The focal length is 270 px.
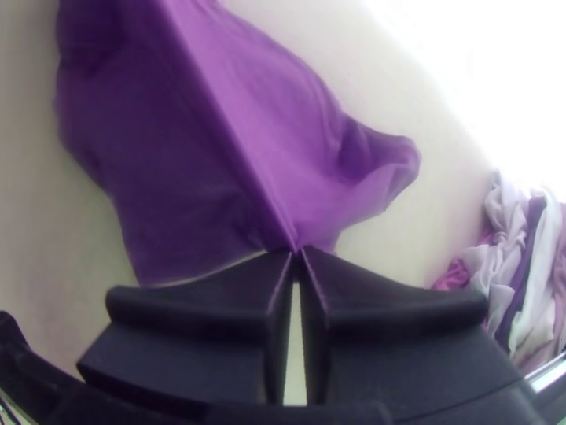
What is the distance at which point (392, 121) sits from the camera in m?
0.292

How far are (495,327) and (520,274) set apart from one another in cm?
7.2

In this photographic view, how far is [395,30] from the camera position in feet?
1.141

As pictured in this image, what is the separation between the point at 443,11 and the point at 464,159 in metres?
0.324

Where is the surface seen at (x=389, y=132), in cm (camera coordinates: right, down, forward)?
(12.3, -9.0, 28.5)

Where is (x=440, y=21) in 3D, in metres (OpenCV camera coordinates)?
(0.325, -0.386, 0.382)

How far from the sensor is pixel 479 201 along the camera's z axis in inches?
12.72

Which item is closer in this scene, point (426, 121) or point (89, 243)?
point (89, 243)

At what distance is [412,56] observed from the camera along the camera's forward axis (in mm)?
343

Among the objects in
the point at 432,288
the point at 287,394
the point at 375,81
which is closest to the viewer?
the point at 287,394

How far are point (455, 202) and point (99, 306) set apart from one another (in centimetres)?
40.0

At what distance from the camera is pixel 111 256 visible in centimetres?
17.5

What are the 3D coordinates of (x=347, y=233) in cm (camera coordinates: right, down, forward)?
(5.8, 2.0, 24.1)

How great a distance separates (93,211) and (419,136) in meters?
0.360

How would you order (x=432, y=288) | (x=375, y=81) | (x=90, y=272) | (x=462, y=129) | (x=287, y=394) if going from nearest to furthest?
(x=90, y=272) → (x=287, y=394) → (x=432, y=288) → (x=375, y=81) → (x=462, y=129)

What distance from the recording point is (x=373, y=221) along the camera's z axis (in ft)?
0.832

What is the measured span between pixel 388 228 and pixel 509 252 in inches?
6.68

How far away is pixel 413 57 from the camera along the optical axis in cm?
34.4

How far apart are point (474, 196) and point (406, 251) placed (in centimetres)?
17.2

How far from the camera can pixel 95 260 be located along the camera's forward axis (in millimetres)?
170

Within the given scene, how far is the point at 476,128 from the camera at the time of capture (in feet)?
1.192

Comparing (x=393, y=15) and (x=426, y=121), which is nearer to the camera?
(x=426, y=121)

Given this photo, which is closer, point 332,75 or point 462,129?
point 332,75
